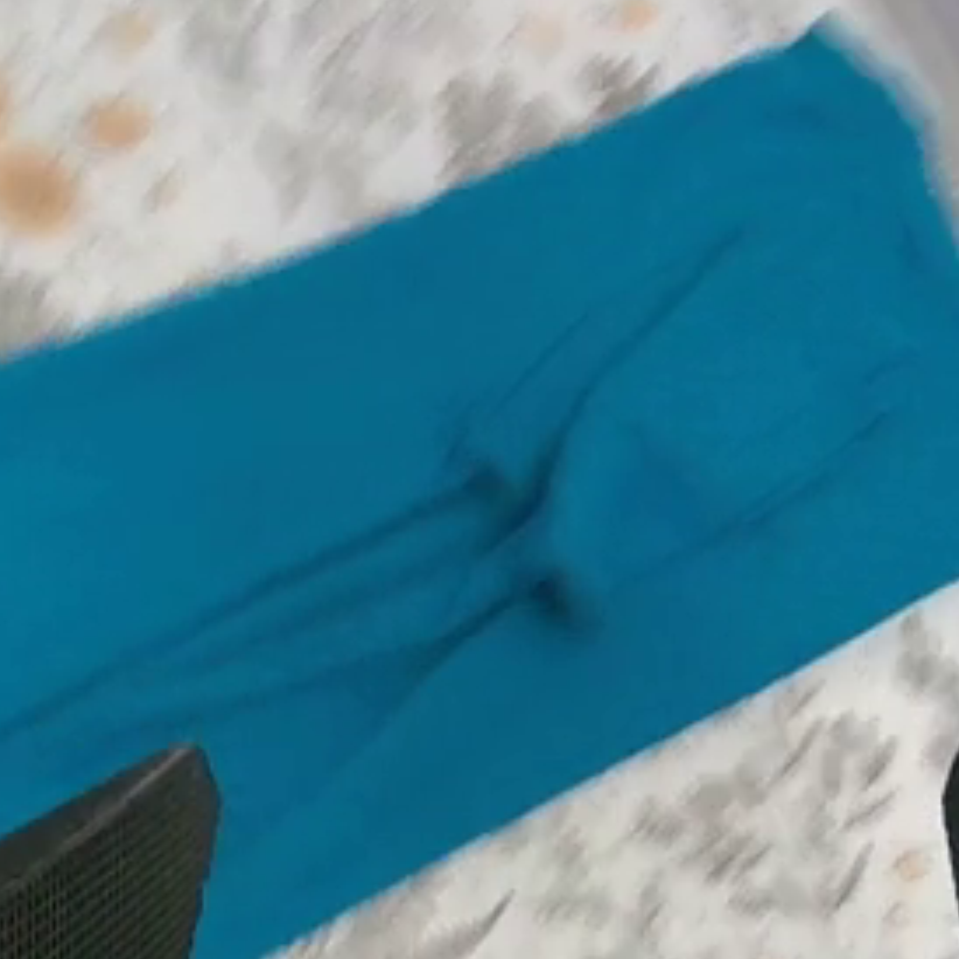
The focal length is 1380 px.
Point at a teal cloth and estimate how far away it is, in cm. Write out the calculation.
Location: (442, 509)
Opposite edges: (123, 322), (352, 902)
Span in the image = sqrt((352 - 123)^2 + (902 - 322)^2) = 624 px
Physical span: about 20.3 cm
Depth = focal length * physical span / span in the image = 1380 * 20.3 / 624 = 44.9 cm
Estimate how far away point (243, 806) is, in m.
0.422
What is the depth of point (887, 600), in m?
0.515
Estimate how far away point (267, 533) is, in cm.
44.6
